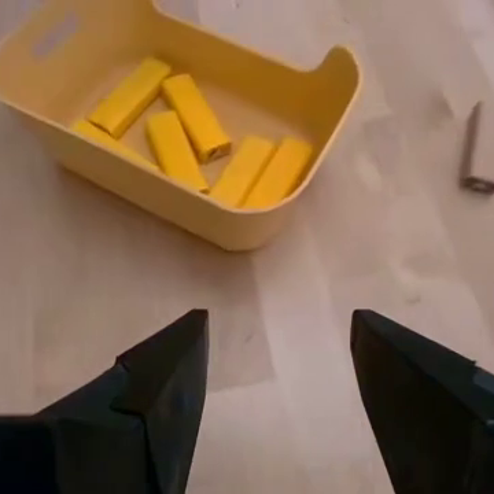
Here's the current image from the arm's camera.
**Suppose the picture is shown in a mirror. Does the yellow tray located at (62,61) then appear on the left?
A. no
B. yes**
A. no

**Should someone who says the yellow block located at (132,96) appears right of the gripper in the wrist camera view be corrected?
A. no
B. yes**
B. yes

